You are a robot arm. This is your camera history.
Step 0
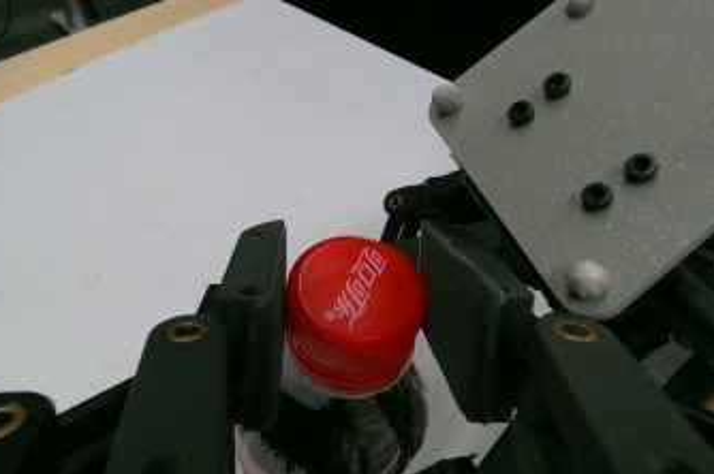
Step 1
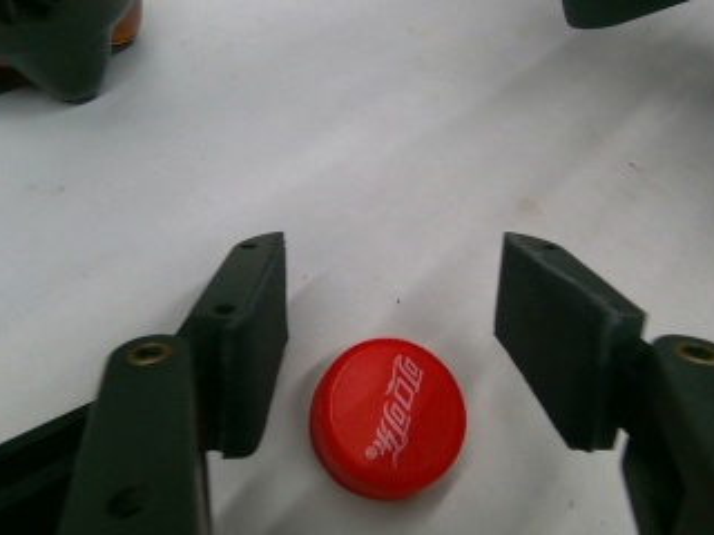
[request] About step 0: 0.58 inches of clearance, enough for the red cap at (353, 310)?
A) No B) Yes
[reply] A
